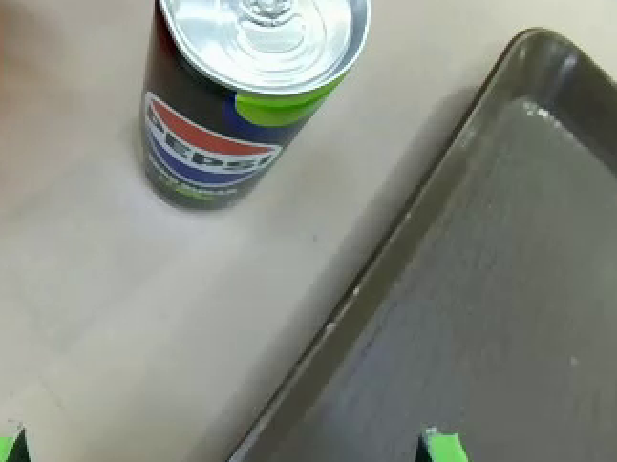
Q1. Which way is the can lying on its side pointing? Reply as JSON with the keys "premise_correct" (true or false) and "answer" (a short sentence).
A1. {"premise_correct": false, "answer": "The can is not lying on its side; it is standing upright."}

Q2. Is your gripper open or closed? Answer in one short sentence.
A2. My gripper is open.

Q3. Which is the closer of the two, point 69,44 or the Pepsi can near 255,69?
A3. Pepsi can near 255,69

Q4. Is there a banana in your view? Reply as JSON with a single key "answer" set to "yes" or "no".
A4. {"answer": "no"}

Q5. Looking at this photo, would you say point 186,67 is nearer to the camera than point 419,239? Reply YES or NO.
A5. YES.

